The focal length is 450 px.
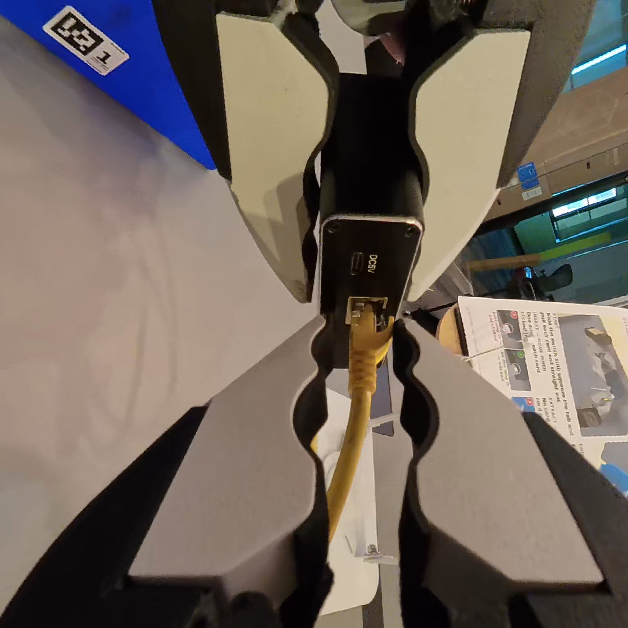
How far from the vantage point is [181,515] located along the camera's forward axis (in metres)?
0.07

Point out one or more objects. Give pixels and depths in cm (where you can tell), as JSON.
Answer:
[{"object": "white stand", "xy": [351, 568], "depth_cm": 44.7}, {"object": "cord", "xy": [354, 433]}, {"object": "grey table", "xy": [1, 322], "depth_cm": 26.9}, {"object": "plug", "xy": [366, 340], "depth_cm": 13.9}]

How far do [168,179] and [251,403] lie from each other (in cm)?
35.3

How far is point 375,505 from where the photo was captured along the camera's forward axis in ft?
1.75

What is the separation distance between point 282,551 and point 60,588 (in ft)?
0.10

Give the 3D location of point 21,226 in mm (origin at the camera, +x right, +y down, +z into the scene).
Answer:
(-168, -48, 296)

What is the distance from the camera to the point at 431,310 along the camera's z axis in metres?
3.18

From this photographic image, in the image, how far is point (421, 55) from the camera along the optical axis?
0.12m

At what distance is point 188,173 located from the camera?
43.1 cm

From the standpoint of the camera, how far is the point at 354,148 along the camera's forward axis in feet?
0.44

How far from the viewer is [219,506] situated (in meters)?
0.07

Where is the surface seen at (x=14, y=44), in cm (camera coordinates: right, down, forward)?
(-18.3, -16.5, 33.2)

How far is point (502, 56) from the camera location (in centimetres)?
11.2
